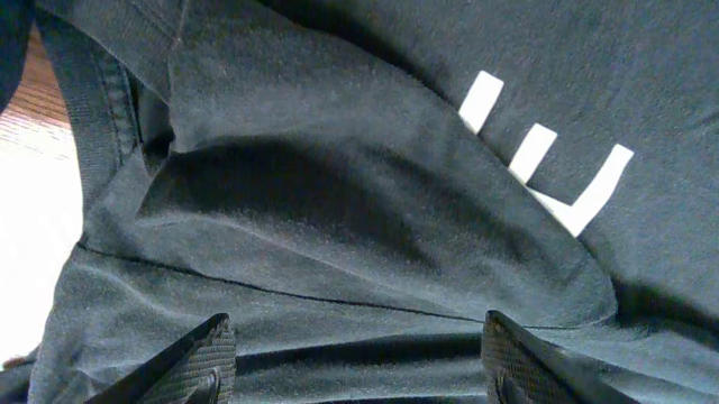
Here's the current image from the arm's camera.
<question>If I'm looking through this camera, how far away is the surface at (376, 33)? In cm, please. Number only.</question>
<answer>13.6</answer>
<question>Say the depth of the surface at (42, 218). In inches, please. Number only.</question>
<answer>6.2</answer>
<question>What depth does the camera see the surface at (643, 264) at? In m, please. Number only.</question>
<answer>0.184</answer>
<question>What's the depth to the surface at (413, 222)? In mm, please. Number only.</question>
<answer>156</answer>
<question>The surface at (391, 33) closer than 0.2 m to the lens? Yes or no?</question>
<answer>yes</answer>
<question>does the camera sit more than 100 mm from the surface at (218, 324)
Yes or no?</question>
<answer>no</answer>
